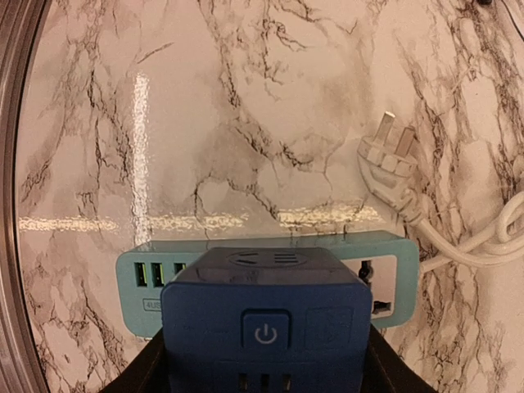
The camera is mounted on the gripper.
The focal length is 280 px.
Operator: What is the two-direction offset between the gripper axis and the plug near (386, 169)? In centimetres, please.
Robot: 7.4 cm to the right / 3.5 cm up
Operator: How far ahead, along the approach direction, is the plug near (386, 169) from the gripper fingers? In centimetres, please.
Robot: 7.8 cm
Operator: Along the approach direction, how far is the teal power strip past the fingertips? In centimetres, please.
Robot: 4.0 cm
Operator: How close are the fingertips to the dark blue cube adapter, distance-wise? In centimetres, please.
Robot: 3.3 cm
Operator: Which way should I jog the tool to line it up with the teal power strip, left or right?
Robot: left
